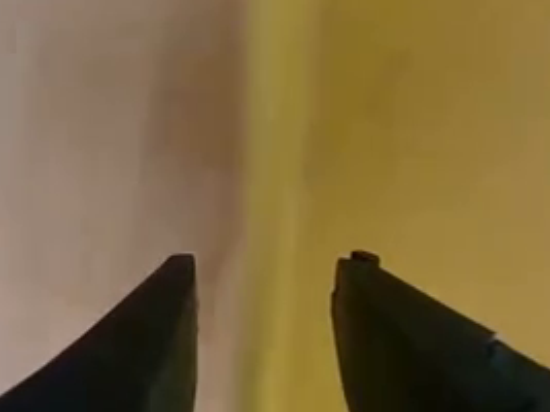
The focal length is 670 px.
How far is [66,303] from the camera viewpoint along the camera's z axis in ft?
0.485

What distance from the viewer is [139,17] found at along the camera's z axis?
0.401 feet

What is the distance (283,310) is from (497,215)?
0.048 m

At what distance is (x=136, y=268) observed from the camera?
0.471ft

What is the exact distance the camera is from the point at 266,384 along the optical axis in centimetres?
15.4

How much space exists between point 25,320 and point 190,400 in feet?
0.246

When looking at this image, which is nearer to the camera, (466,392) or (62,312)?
(466,392)

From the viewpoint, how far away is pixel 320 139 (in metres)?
0.131

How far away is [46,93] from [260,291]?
6.1cm

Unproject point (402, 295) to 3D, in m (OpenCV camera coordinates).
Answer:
(0.017, 0.012, 0.092)

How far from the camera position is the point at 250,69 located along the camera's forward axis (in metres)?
0.126

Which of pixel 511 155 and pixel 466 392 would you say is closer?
pixel 466 392

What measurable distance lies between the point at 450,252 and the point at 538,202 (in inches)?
0.76

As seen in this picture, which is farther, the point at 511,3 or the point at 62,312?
the point at 62,312

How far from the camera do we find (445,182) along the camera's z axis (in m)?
0.134

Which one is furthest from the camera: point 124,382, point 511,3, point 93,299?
point 93,299

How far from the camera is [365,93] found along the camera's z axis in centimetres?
12.7

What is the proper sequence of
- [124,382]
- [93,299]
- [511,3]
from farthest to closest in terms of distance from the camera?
1. [93,299]
2. [511,3]
3. [124,382]

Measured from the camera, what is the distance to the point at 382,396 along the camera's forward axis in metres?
0.088

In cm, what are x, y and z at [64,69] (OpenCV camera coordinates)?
(-4.1, -2.7, 12.6)

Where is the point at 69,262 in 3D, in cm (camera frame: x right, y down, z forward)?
(-4.5, 1.2, 14.3)

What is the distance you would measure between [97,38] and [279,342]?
0.076 m

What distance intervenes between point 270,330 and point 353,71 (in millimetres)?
59
